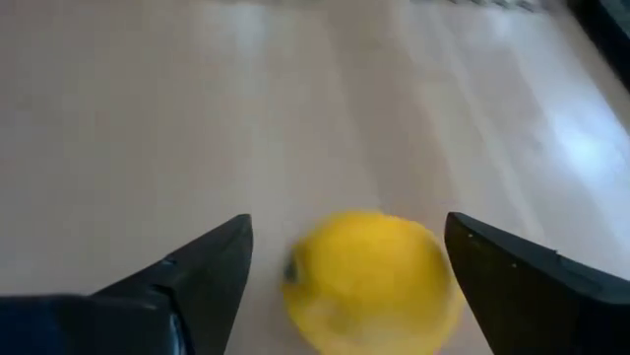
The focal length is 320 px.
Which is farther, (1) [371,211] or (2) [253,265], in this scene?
(1) [371,211]

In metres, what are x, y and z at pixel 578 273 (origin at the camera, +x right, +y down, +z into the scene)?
(0.053, 0.020, 0.064)

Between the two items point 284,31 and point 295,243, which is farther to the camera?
point 284,31

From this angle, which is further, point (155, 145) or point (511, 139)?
point (511, 139)

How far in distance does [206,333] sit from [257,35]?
0.162 meters

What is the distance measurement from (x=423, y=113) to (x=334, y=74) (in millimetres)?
58

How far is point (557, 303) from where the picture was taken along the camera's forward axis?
2.40 inches

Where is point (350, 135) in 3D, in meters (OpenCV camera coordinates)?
(0.019, -0.022, 0.171)

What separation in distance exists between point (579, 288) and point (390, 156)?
11.7cm

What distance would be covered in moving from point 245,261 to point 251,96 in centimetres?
9.6

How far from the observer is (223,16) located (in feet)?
0.609

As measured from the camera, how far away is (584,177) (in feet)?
0.657

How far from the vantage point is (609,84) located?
0.252 meters

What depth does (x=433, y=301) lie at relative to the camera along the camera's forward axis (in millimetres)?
93

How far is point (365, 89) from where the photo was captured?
0.188 meters

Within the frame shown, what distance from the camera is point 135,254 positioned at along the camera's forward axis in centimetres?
12.2

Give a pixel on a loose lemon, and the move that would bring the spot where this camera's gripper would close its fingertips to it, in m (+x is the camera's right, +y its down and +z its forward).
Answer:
[372,281], offset (0.006, 0.011, -0.019)

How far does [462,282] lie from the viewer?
9.5 cm
